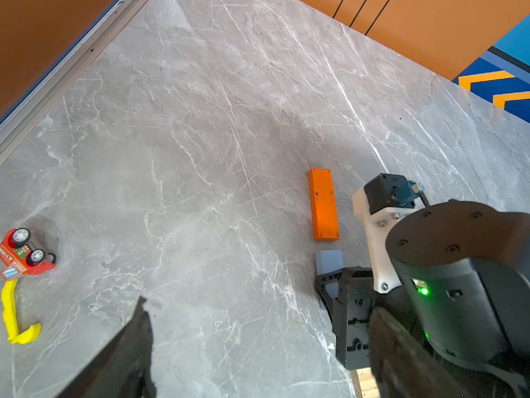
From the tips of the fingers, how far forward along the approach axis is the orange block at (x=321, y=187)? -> 10.1 in.
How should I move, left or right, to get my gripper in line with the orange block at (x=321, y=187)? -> Right.
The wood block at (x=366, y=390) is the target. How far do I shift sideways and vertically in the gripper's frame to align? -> Right 4.1 in, down 9.2 in.
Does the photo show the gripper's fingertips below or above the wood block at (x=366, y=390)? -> Above.
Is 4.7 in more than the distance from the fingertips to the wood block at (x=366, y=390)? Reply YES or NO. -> NO.
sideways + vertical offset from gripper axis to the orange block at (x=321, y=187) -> Right 3.0 in, down 4.1 in.
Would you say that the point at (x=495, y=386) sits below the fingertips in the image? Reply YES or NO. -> YES.
